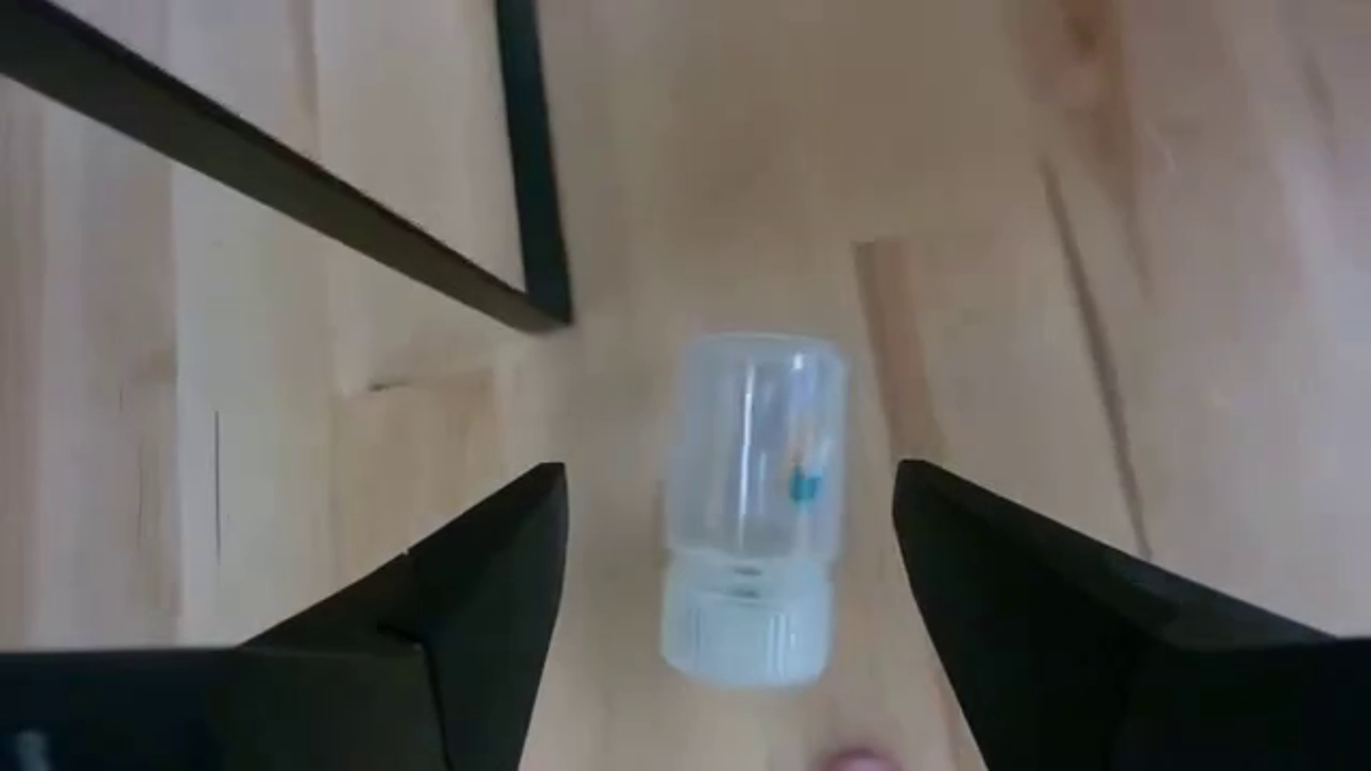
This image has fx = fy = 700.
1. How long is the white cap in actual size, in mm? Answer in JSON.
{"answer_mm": 34}
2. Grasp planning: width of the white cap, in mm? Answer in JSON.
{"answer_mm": 22}
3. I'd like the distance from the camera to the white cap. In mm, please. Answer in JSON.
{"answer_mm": 137}
